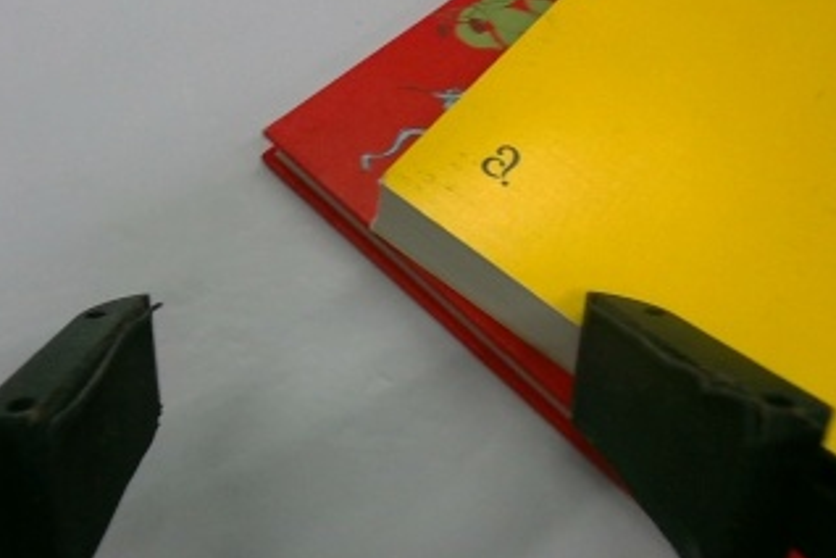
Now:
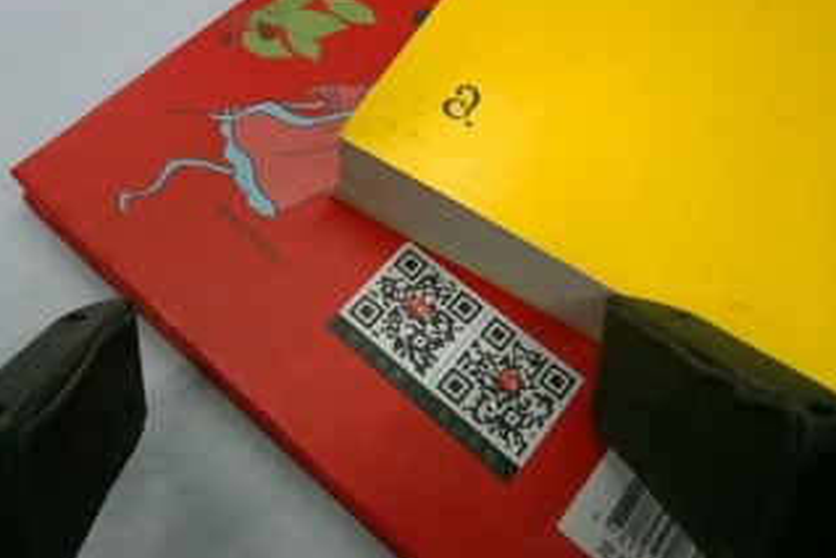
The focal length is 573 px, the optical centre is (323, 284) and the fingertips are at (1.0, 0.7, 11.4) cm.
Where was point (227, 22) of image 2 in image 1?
[441, 16]
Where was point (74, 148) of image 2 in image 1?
[319, 113]
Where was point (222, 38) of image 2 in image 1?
[438, 29]
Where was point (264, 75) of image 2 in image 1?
[477, 62]
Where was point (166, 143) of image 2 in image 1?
[398, 114]
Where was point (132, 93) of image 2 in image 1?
[364, 71]
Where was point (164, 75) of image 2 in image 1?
[392, 56]
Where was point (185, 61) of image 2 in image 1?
[409, 46]
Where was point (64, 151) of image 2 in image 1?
[310, 114]
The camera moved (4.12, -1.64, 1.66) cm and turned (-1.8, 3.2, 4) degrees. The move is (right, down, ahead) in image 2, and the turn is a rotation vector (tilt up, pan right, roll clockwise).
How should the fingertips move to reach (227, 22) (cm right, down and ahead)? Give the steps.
In image 1: (441, 16)
Lens distortion: small
Without the rotation = (441, 16) rotated by (1.8, -3.2, -4) degrees = (390, -10)
Shift in x = 390 − 227 = 163 px
Pixels from centre = 390 − 323 = 67 px
Depth = (focal length × move right − pixels from centre × move ahead) ÷ shift = (573 × 4.12 − 67 × 1.66) ÷ 163 = (2360.76 − 111.22) ÷ 163 = 2249.54 ÷ 163 = 13.8 cm
Right of the camera = (x − centre x) × depth ÷ focal length = (227 − 323) × 13.8 ÷ 573 = -2.3 cm
Down from the camera = (y − centre y) × depth ÷ focal length = (22 − 284) × 13.8 ÷ 573 = -6.3 cm
Offset = (right, down, depth) − fingertips = (-2.3, -6.3, 13.8) − (1.0, 0.7, 11.4) = (-3.3, -7.0, 2.4) cm
Between the fingers? no
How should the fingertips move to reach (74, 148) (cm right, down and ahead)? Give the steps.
In image 1: (319, 113)
Lens distortion: small
Without the rotation = (319, 113) rotated by (1.8, -3.2, -4) degrees = (274, 95)
Shift in x = 274 − 74 = 200 px
Pixels from centre = 274 − 323 = -49 px
Depth = (focal length × move right − pixels from centre × move ahead) ÷ shift = (573 × 4.12 − (-49) × 1.66) ÷ 200 = (2360.76 − (-81.34)) ÷ 200 = 2442.1 ÷ 200 = 12.2 cm
Right of the camera = (x − centre x) × depth ÷ focal length = (74 − 323) × 12.2 ÷ 573 = -5.3 cm
Down from the camera = (y − centre y) × depth ÷ focal length = (148 − 284) × 12.2 ÷ 573 = -2.9 cm
Offset = (right, down, depth) − fingertips = (-5.3, -2.9, 12.2) − (1.0, 0.7, 11.4) = (-6.3, -3.6, 0.8) cm
Between the fingers? no
